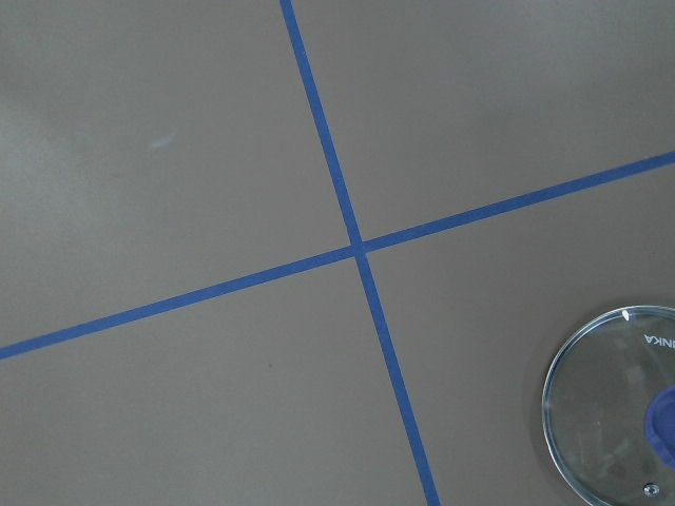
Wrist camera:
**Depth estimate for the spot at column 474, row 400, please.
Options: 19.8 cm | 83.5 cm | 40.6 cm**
40.6 cm

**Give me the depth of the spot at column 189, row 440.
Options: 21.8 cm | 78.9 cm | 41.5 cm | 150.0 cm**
41.5 cm

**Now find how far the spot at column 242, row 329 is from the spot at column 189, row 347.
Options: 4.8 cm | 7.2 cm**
4.8 cm

